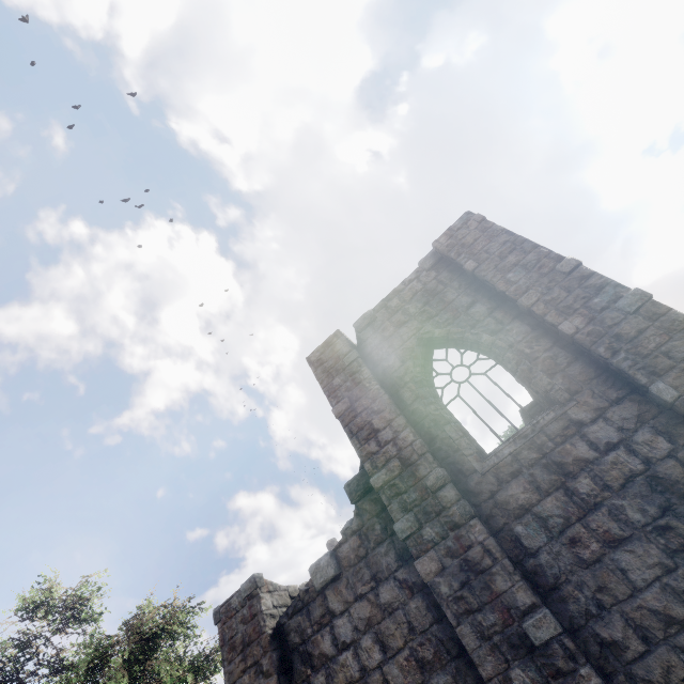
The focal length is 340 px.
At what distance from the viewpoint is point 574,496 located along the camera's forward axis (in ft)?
17.7

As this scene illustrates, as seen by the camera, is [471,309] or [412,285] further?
[412,285]

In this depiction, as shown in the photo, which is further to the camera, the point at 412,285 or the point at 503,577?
the point at 412,285

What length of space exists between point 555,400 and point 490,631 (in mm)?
3821

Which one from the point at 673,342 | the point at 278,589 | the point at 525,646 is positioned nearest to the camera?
the point at 525,646

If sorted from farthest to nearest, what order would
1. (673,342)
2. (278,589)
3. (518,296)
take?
(278,589), (518,296), (673,342)

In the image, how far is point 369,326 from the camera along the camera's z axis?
9.48 m

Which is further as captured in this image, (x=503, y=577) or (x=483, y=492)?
(x=483, y=492)

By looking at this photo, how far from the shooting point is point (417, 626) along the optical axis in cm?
569

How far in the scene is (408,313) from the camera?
892 centimetres

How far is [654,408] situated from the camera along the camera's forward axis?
539cm

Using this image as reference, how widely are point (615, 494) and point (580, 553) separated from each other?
1.02 metres

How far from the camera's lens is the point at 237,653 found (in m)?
6.88

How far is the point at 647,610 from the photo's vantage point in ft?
14.6

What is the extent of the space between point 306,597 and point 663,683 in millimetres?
5488

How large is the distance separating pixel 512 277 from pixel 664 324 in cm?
267

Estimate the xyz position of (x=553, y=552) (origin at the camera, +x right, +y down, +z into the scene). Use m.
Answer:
(3.21, 3.20, 5.21)

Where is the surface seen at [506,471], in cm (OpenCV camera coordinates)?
(290, 229, 604)

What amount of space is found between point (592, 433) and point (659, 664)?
2.86 m

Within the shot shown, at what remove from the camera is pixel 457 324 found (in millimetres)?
7977

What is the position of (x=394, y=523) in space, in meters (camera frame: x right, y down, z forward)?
(0.98, 3.36, 6.35)

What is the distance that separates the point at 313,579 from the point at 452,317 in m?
6.39

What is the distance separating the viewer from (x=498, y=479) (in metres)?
6.05
